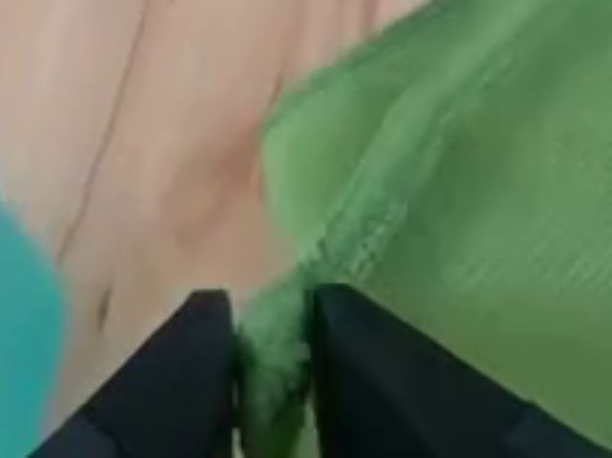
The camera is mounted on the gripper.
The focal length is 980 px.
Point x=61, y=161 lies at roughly 10.1 inches from the camera.
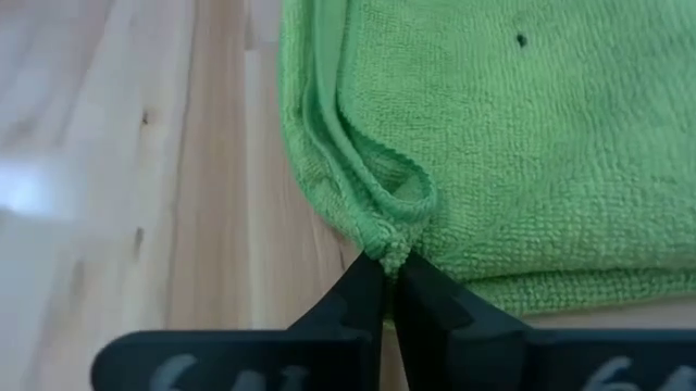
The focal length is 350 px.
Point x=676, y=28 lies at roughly 4.9 inches from the camera.
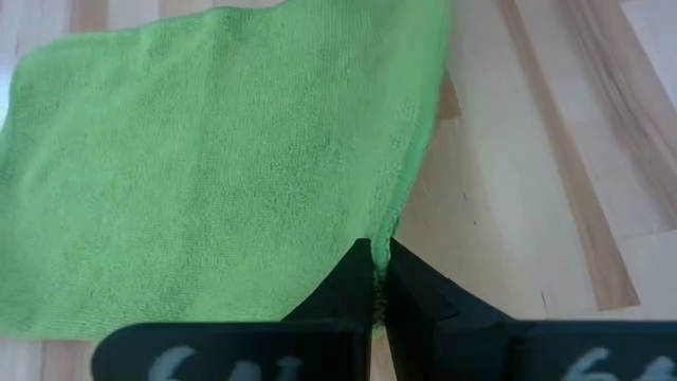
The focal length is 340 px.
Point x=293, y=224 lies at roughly 6.7 inches from the camera.
